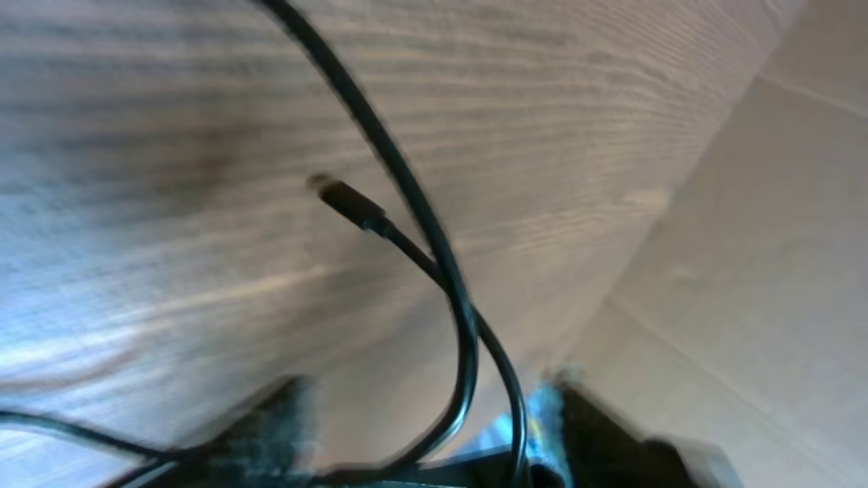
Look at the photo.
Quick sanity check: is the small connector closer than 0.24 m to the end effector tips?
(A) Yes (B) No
(A)
